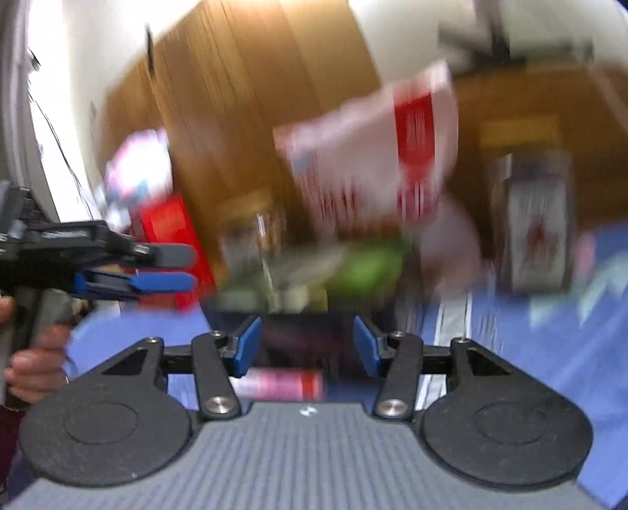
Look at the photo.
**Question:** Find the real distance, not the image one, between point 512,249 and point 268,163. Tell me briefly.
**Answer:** I'd say 351 mm.

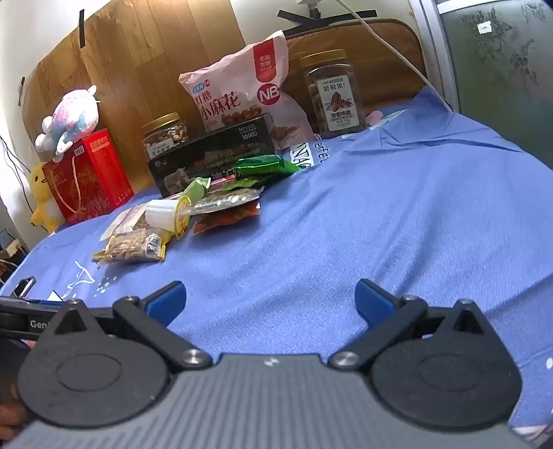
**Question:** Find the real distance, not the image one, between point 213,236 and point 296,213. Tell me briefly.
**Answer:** I'd say 86 mm.

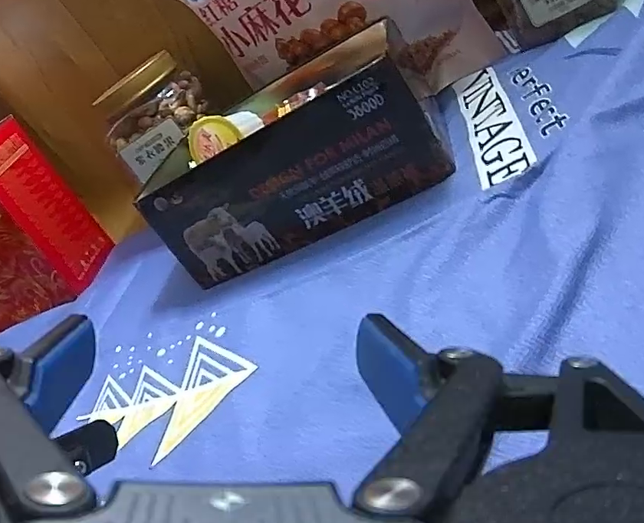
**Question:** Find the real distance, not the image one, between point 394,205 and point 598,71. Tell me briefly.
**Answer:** I'd say 155 mm.

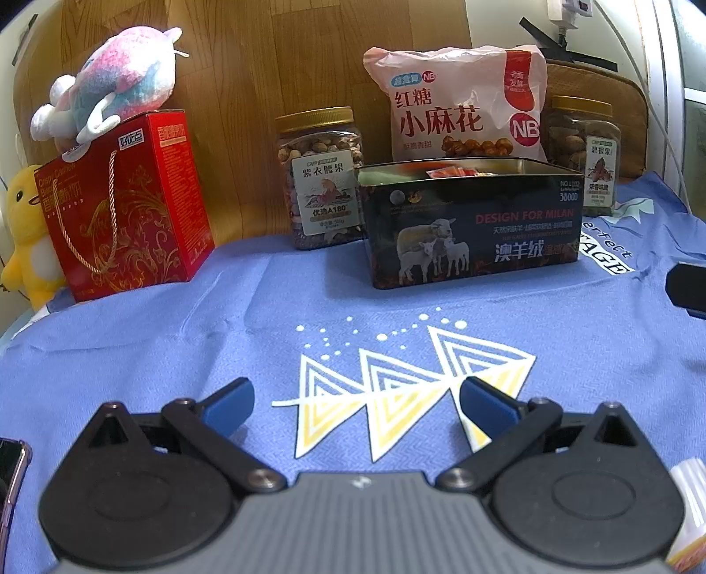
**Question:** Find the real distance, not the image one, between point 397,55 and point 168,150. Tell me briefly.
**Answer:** I'd say 286 mm.

